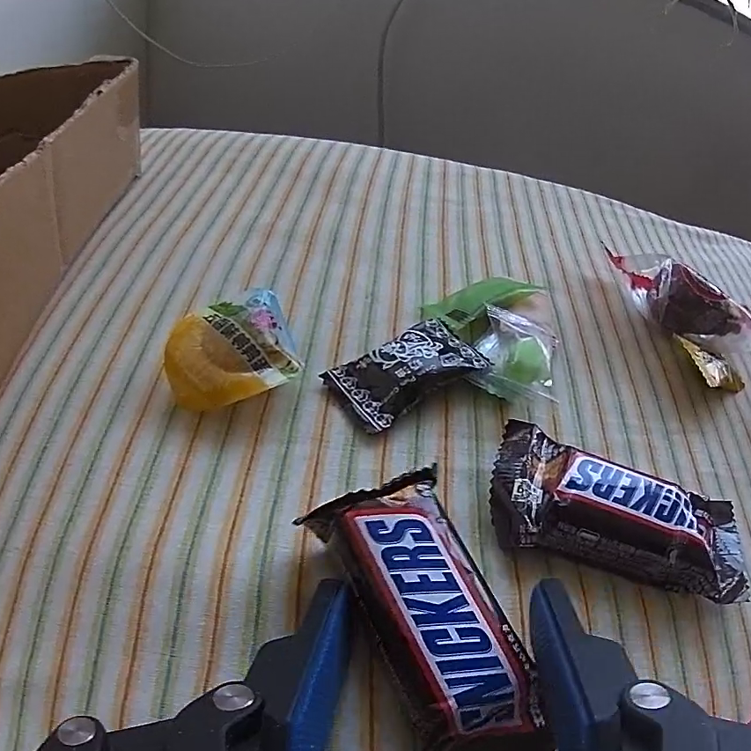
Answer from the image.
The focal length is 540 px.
Query: Which way, left or right, should the cardboard box @ (13, 209) be dragged across the image to reach the small dark packet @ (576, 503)?
Result: right
Query: On screen, must the cardboard box @ (13, 209) move down or up to reach the small dark packet?
Result: down
Query: Hey, can you tell me if the small dark packet is wider than 0.05 meters? (yes/no)
Result: no
